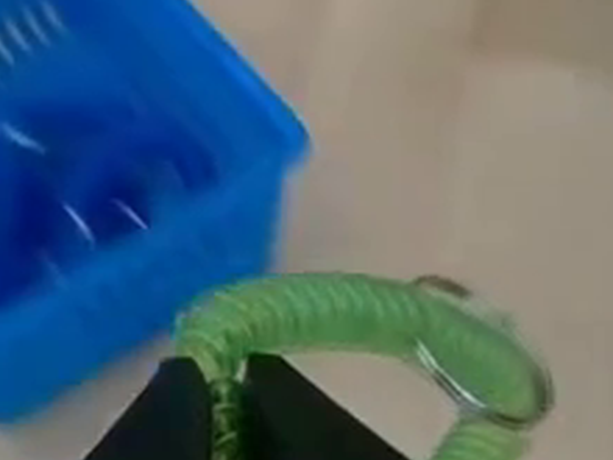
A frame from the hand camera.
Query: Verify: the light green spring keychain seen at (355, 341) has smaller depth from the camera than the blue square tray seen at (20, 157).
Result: yes
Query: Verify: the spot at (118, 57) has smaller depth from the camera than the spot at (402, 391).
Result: no
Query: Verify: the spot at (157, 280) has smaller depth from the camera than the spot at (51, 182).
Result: yes
